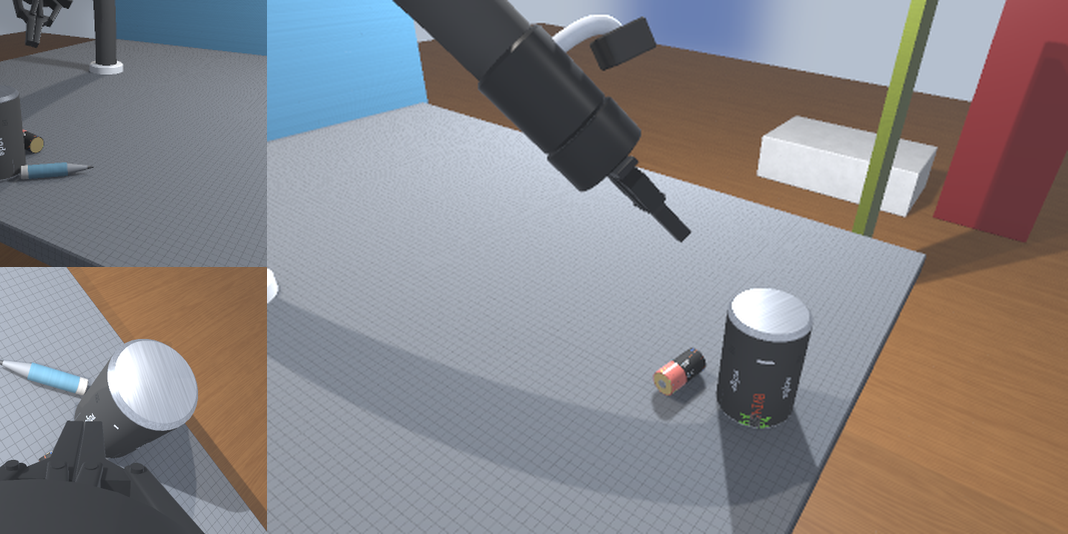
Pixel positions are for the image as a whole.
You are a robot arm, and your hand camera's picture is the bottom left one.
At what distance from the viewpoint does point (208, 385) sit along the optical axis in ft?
4.430

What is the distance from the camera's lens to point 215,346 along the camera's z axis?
1.448m

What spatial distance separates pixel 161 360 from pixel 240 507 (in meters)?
0.207

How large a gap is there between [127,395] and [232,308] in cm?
152.0

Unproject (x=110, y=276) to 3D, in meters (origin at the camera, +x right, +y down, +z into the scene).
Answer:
(-0.098, -0.534, 1.355)

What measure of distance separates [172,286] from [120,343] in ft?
4.004

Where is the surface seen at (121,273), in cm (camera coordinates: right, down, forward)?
(-5.1, -56.2, 138.9)

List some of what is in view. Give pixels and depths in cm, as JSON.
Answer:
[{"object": "can", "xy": [139, 396], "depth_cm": 22.1}, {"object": "marker", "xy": [47, 376], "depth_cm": 29.9}]

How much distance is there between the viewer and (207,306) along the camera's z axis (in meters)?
1.525

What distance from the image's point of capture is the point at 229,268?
1.698 m

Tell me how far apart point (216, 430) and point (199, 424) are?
0.256ft

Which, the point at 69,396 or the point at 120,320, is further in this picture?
the point at 120,320

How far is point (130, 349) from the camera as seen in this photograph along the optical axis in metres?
0.233

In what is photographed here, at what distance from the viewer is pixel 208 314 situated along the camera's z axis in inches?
59.37

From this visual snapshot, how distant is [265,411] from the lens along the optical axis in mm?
1425

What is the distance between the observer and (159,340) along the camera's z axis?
1.335 m
